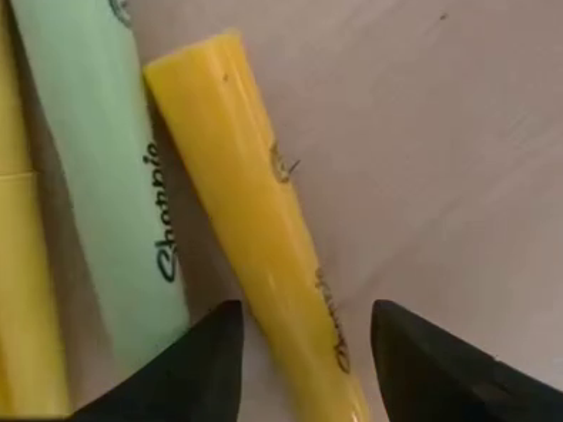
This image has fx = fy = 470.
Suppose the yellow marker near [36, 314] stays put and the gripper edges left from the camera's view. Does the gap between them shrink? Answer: yes
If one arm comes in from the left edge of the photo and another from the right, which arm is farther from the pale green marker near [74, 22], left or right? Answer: right
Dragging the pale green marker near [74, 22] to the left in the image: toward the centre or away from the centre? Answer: away from the centre
